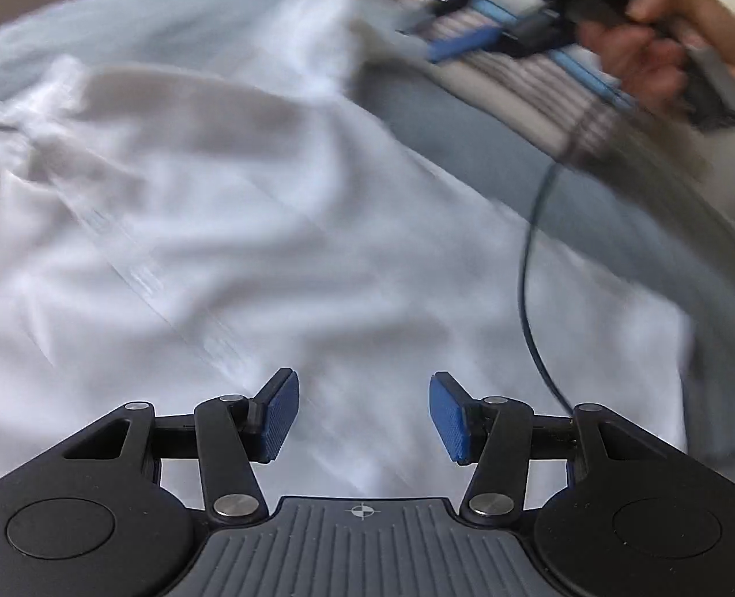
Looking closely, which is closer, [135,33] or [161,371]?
[161,371]

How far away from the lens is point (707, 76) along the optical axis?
0.513 feet

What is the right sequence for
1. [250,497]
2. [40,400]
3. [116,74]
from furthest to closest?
[116,74] → [40,400] → [250,497]

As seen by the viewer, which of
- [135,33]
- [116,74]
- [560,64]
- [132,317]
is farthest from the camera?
[135,33]

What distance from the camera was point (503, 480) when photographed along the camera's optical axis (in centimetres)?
7.0

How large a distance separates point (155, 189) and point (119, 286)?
7.9 cm

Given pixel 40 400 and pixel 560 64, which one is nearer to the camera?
pixel 40 400

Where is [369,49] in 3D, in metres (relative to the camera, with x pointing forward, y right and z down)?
(0.409, 0.003, -0.268)

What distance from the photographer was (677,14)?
152 millimetres

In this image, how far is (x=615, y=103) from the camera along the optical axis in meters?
0.326

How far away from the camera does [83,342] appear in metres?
0.183

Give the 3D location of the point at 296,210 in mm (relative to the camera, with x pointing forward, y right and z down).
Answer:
(267, -45, -56)

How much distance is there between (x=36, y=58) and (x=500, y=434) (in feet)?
1.941

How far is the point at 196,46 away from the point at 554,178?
1.336ft

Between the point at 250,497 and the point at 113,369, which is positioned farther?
the point at 113,369

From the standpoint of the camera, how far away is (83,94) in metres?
0.278

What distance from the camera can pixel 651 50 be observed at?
0.560 ft

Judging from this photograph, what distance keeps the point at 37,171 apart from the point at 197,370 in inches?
8.12

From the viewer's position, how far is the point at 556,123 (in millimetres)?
387

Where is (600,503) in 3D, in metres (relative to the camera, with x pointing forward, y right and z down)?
(0.057, 0.038, 0.034)

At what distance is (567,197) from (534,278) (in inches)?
5.05

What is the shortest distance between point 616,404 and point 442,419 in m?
0.174

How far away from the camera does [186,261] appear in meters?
0.224
